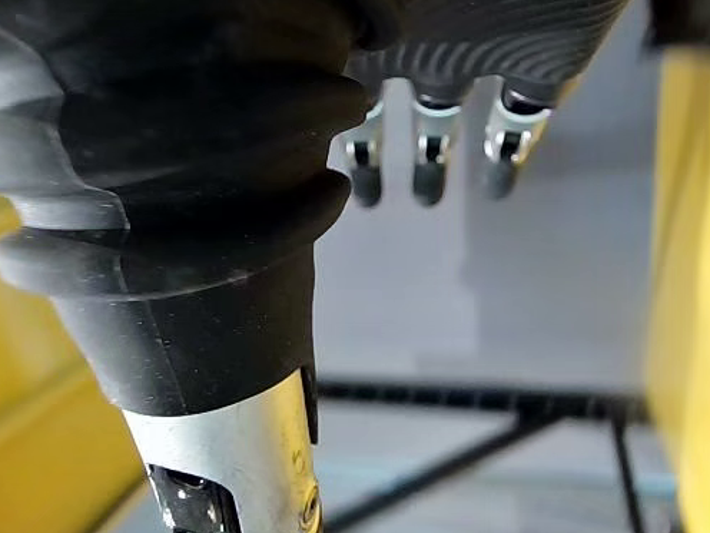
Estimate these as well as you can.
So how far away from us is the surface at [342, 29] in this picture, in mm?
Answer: 59 millimetres
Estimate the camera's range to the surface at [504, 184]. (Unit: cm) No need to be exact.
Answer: 19 centimetres
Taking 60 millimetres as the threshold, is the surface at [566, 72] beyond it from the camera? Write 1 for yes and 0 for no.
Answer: 1
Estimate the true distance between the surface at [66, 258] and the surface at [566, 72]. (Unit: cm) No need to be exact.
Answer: 11 centimetres
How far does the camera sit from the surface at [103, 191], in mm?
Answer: 54 millimetres
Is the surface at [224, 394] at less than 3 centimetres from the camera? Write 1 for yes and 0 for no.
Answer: 0
